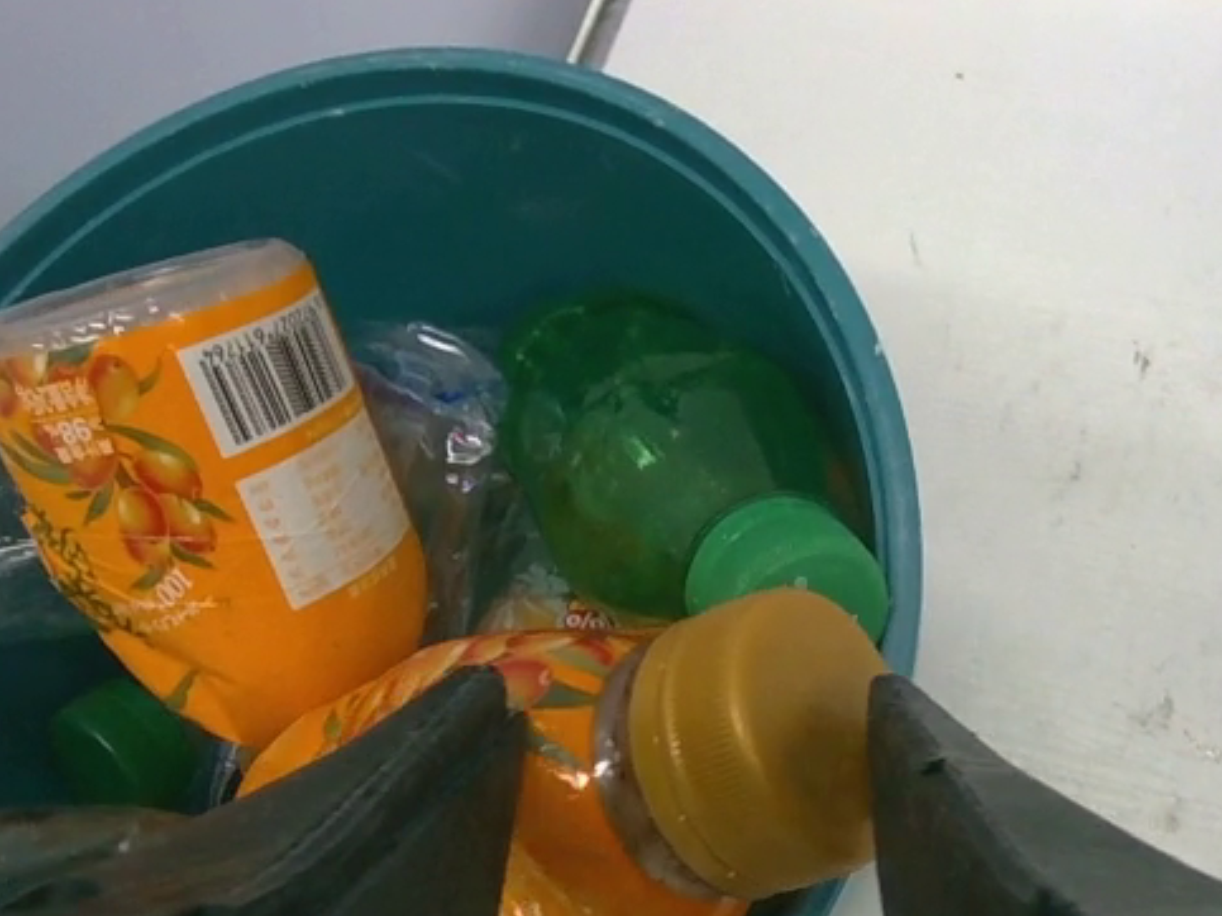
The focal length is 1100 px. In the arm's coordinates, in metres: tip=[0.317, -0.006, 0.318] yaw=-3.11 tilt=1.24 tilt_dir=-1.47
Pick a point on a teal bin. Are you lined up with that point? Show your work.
Teal bin: pixel (484, 180)
Spot straight below the gripper: (682, 692)
Offset right in the picture ≈ -0.067 m
Offset up in the picture ≈ 0.143 m
Picture right, in the arm's axes = (cos(yaw), sin(yaw)) = (cos(-3.11), sin(-3.11)) = (-1.000, -0.032)
Picture up, in the arm's axes = (-sin(yaw), cos(yaw)) = (0.032, -1.000)
Move = offset right · picture right + offset up · picture up = -0.067 · (-1.000, -0.032) + 0.143 · (0.032, -1.000) = (0.072, -0.141) m
Goal = tip + move = (0.317, -0.006) + (0.072, -0.141) = (0.389, -0.147) m
Distance to move = √(0.072² + (-0.141)²) = 0.158 m
Lined up (within 0.02 m)? 0.158 ≥ 0.02, so no
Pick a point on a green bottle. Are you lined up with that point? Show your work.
Green bottle: pixel (611, 476)
Spot straight below the gripper: (682, 692)
Offset right in the picture ≈ -0.028 m
Offset up in the picture ≈ 0.058 m
Picture right, in the arm's axes = (cos(yaw), sin(yaw)) = (cos(-3.11), sin(-3.11)) = (-1.000, -0.032)
Picture up, in the arm's axes = (-sin(yaw), cos(yaw)) = (0.032, -1.000)
Move = offset right · picture right + offset up · picture up = -0.028 · (-1.000, -0.032) + 0.058 · (0.032, -1.000) = (0.030, -0.057) m
Goal = tip + move = (0.317, -0.006) + (0.030, -0.057) = (0.347, -0.063) m
Distance to move = √(0.030² + (-0.057)²) = 0.064 m
Lined up (within 0.02 m)? 0.064 ≥ 0.02, so no
